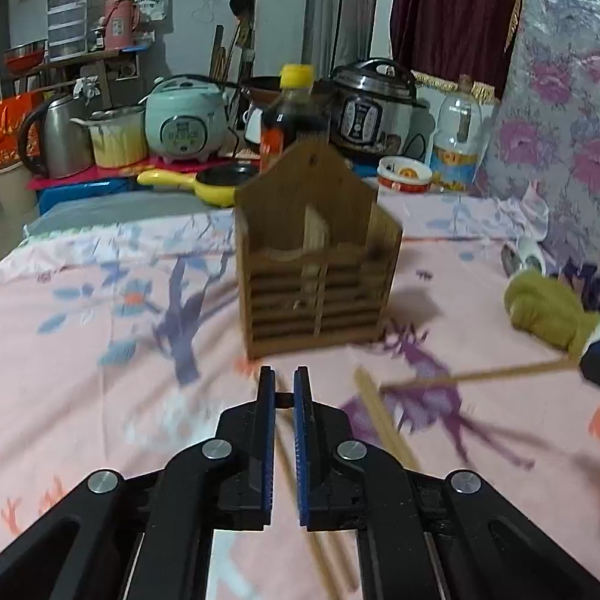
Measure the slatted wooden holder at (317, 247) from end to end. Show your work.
Physical size ~ 20.0 cm
Edges: (309, 140), (327, 345)
Size in pixels = sqrt((327 - 309)**2 + (345 - 140)**2) = 206 px
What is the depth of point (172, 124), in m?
0.793
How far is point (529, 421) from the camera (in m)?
0.285
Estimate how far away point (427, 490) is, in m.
0.069
